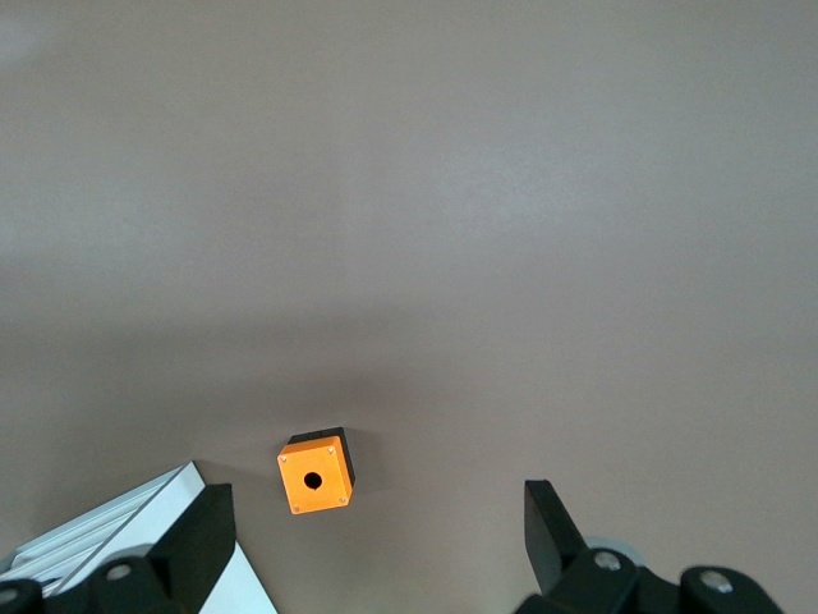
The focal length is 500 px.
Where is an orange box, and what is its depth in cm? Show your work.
Position in the image: (316, 470)
Opposite edges: (309, 432), (324, 509)
Span in pixels = sqrt((324 - 309)^2 + (509 - 432)^2) = 78 px
Actual span: about 9.7 cm
Distance from the camera = focal length * actual span / span in pixels = 500 * 9.7 / 78 = 62.2 cm
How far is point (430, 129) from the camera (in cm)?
59.0
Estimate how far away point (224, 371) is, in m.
0.65
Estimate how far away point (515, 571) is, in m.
0.67
